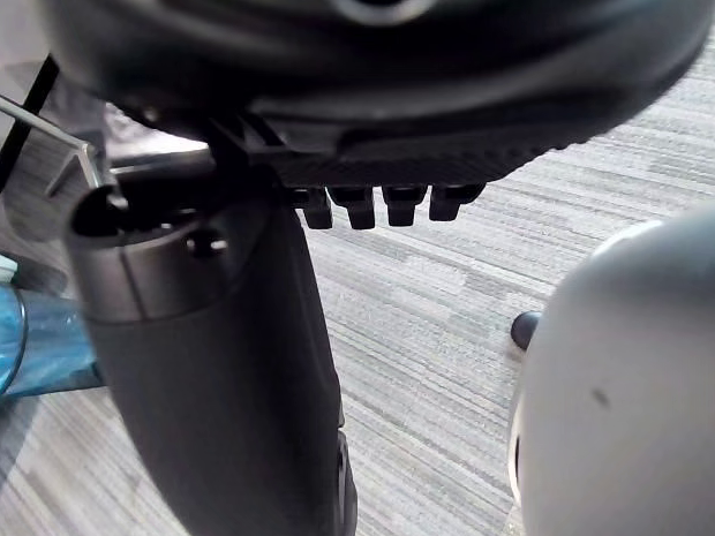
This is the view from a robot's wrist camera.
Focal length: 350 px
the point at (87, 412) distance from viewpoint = 83.3cm.
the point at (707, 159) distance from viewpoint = 47.7cm.
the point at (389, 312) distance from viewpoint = 61.1cm.
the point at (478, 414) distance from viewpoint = 51.7cm.
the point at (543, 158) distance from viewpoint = 56.9cm.
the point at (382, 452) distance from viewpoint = 55.7cm.
